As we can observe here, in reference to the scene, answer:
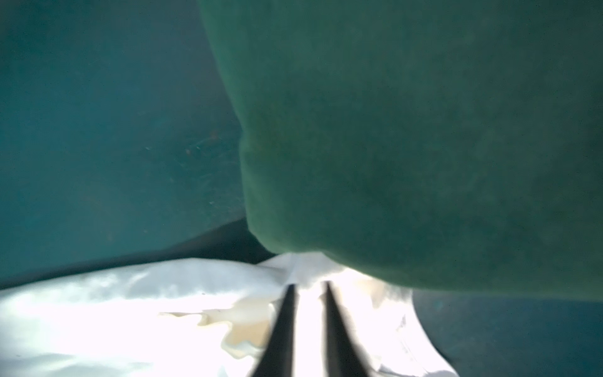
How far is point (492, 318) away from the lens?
0.17m

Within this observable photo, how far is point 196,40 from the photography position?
5.32 inches

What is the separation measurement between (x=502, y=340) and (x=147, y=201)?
0.30 metres

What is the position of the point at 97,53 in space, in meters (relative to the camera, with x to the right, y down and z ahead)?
(-0.137, -0.077, 0.141)

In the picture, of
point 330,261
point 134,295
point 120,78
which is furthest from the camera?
point 134,295

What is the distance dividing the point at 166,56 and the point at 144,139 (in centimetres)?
5.7

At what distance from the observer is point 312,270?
12.3cm

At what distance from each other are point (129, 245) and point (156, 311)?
0.179 ft

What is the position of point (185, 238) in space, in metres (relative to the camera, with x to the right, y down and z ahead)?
(-0.094, 0.046, 0.170)

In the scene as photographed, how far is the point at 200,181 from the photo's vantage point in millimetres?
158

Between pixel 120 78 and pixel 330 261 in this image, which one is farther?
pixel 120 78

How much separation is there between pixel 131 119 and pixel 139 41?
4.8 centimetres

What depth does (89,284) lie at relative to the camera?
0.550ft

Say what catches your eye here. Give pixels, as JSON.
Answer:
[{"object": "folded dark green tee", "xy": [424, 130]}]

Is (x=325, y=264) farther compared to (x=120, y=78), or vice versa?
(x=120, y=78)

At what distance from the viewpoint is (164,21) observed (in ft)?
0.44

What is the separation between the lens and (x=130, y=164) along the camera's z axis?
6.22 inches

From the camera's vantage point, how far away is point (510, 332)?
0.17 meters
